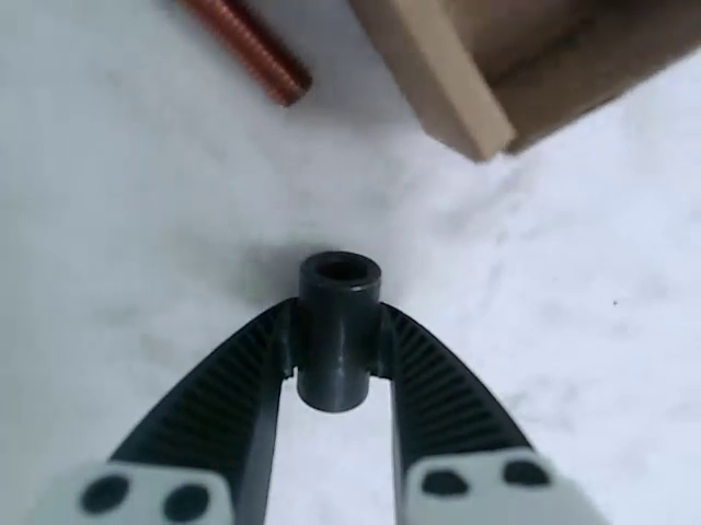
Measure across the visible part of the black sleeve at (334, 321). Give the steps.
Real size ≈ 4.1 cm
Opposite edges: (327, 411), (341, 252)
Size in the image = √((341 − 327)² + (411 − 252)²) = 160 px
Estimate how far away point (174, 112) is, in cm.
12.5
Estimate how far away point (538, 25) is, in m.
0.12
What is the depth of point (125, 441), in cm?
8.5
